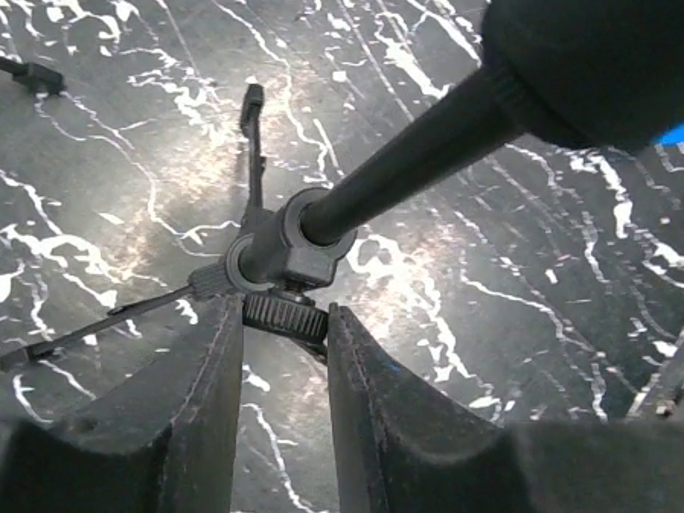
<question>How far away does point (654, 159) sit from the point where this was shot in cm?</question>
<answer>38.1 centimetres</answer>
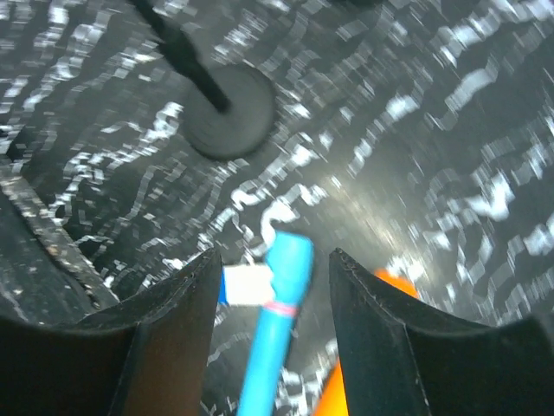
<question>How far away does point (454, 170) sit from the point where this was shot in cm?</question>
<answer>32.5 centimetres</answer>
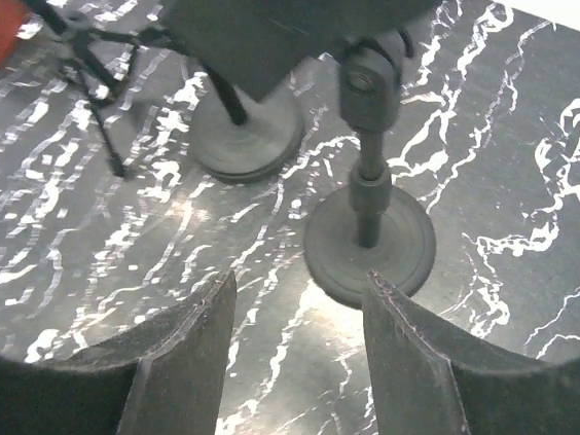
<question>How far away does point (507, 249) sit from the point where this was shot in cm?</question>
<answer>32.3 centimetres</answer>
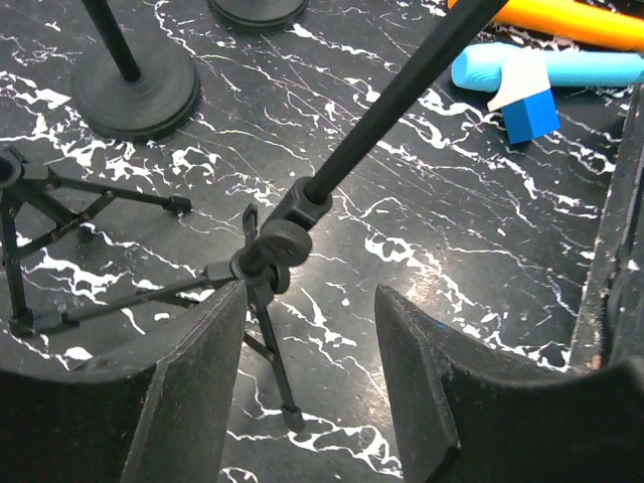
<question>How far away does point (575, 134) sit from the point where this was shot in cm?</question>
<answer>41.1 centimetres</answer>
